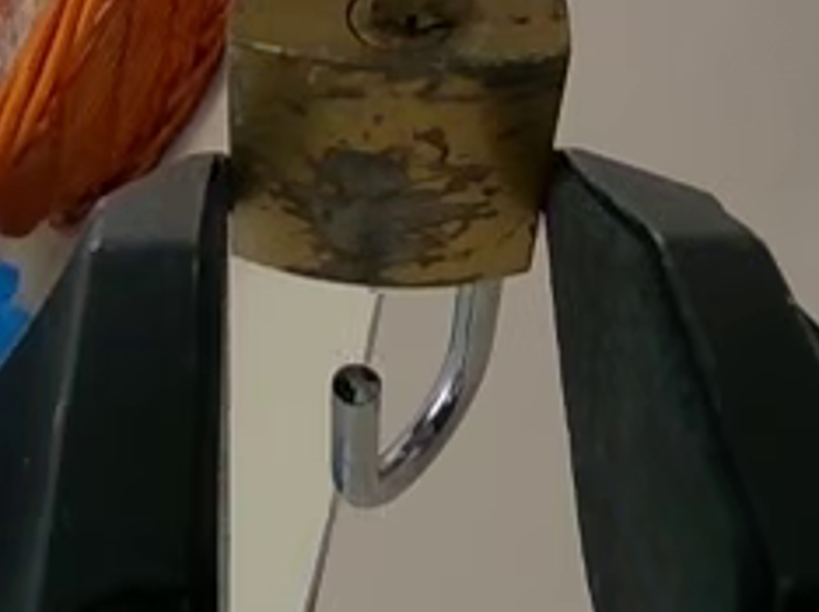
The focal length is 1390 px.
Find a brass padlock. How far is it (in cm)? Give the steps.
Pixel: (400, 120)
Edges: (233, 23), (566, 90)
Apparent size = √((566 - 233)² + (90 - 23)²) = 340 px
Physical size ≈ 2.5 cm
Distance = focal length · physical size / apparent size = 1390 · 2.5 / 340 = 10.2 cm
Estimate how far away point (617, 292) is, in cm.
8.6
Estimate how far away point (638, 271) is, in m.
0.081
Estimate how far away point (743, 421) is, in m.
0.067
